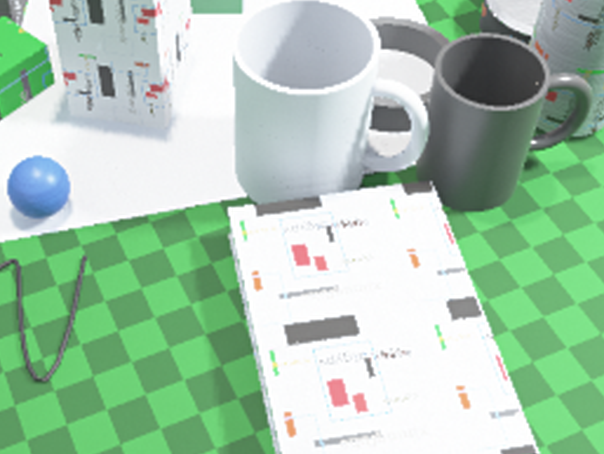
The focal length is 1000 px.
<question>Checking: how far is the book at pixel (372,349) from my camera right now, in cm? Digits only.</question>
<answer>54.4</answer>
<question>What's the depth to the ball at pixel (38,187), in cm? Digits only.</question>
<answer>59.5</answer>
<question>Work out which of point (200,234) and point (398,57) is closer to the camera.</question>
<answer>point (200,234)</answer>
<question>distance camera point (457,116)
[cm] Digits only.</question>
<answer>58.6</answer>
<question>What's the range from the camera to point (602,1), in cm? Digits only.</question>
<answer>59.4</answer>
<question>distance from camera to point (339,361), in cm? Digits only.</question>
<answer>53.9</answer>
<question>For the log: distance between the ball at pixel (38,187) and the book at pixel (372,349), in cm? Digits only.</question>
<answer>22.4</answer>
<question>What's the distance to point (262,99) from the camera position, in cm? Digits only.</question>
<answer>56.6</answer>
